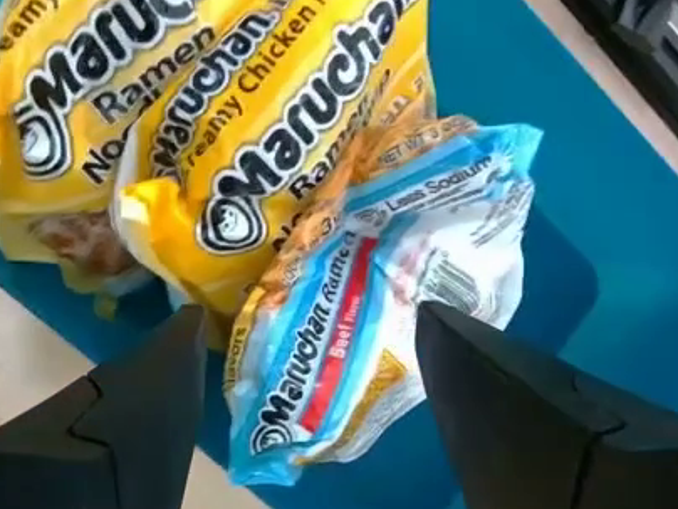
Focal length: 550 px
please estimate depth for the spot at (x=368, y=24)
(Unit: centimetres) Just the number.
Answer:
15.1
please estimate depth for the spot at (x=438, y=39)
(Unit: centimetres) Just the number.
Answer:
22.3
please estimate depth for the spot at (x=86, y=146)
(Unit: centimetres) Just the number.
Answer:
12.9
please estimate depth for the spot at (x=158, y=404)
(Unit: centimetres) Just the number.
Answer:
7.2
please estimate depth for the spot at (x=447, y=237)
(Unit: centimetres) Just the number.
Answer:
14.9
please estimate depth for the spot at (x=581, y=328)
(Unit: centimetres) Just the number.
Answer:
28.3
